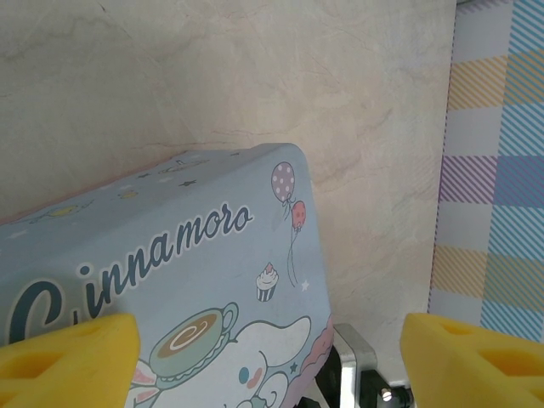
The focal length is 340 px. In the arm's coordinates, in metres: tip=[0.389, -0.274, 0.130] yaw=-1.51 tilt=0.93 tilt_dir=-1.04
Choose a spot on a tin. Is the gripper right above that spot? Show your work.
Tin: at (170, 254)
Spot straight below the gripper: (193, 302)
Gap right in the image: about -0.009 m
Gap up in the image: about 0.019 m
Image right, in the arm's axes = (cos(yaw), sin(yaw)) = (cos(-1.51), sin(-1.51)) = (0.061, -0.998)
Image up, in the arm's axes = (-sin(yaw), cos(yaw)) = (0.998, 0.061)
Move = gap right * image right + gap up * image up = -0.009 * (0.061, -0.998) + 0.019 * (0.998, 0.061) = (0.018, 0.010) m
Target = tip + move = (0.389, -0.274) + (0.018, 0.010) = (0.407, -0.264) m
Length of the move = sqrt(0.018^2 + 0.010^2) = 0.021 m
Lined up (within 0.02 m)? 0.021 >= 0.02, so no
